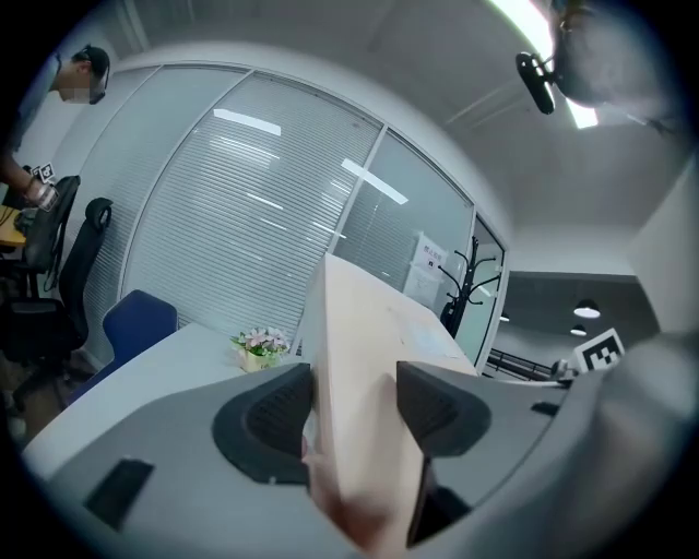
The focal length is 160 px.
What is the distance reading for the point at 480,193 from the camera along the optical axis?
4.329ft

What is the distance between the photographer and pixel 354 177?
34.60 inches

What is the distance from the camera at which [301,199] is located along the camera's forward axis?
788 millimetres

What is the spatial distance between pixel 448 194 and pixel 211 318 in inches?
70.98

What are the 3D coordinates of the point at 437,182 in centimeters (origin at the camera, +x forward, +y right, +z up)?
(110.6, 68.2, 76.8)

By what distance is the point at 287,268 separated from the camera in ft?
2.58

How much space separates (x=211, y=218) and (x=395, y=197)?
1.06m

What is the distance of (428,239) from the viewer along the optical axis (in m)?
1.07

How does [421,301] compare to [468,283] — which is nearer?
[468,283]

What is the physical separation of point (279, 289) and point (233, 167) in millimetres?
696

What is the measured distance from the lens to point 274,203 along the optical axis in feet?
2.44

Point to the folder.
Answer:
[366, 329]

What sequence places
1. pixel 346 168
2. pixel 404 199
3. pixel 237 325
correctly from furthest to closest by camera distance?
1. pixel 404 199
2. pixel 346 168
3. pixel 237 325

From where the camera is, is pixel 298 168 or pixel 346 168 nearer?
pixel 298 168

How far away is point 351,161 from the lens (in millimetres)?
866

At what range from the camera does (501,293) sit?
5.036ft

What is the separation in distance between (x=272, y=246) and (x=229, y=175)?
45.4 centimetres

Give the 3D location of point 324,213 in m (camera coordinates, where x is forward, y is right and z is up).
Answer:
(0.834, -0.139, 0.353)
